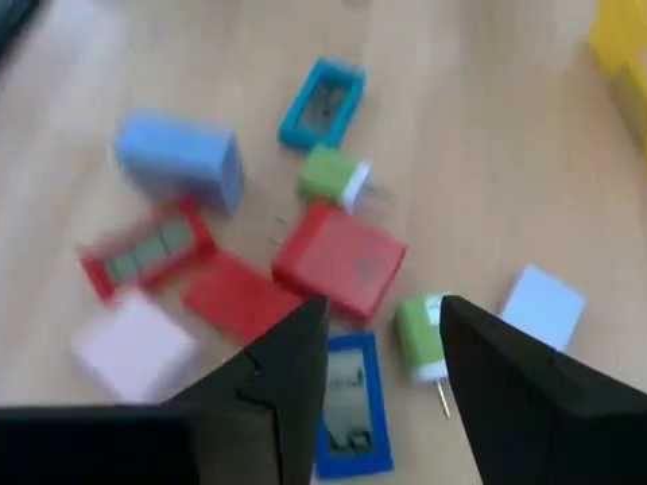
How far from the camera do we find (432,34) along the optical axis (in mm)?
306

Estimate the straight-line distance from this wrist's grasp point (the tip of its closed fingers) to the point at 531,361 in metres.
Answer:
0.044

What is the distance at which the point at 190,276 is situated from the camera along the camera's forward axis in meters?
0.234

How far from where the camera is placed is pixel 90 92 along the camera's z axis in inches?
11.20

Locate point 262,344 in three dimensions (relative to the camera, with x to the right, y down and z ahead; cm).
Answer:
(-1.1, 1.8, 7.8)

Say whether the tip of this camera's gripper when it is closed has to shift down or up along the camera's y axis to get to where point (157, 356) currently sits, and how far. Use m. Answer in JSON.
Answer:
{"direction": "down", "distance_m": 0.031}

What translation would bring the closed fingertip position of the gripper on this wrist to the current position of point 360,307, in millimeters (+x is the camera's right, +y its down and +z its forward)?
(0, 12, 92)

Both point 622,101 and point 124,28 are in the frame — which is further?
point 124,28

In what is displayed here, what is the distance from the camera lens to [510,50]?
300mm

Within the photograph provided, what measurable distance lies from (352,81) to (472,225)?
0.117 metres

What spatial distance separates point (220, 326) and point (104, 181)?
116 millimetres

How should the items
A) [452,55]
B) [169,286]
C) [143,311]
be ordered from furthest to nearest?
[452,55] → [169,286] → [143,311]

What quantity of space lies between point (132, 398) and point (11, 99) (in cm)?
21.5

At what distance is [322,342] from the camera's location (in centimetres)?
8.9

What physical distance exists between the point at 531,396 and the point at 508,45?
1.012 ft

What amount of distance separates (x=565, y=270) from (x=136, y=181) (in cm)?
24.2

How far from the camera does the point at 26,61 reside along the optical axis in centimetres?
29.5

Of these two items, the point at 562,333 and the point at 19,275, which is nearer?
the point at 562,333

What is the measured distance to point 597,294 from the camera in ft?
0.753

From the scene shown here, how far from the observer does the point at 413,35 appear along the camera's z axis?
305 mm

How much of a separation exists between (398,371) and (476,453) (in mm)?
134

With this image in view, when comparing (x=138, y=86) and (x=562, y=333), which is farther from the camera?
(x=138, y=86)

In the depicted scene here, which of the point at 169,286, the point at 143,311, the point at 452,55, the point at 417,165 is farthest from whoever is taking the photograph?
the point at 452,55

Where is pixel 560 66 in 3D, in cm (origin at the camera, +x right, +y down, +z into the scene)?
(16.6, -12.3, 29.4)

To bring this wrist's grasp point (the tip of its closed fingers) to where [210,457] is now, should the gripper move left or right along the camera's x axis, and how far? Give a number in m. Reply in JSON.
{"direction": "left", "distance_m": 0.027}

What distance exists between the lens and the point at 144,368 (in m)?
0.190

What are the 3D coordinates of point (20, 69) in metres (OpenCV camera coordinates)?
(-0.196, -0.112, 0.293)
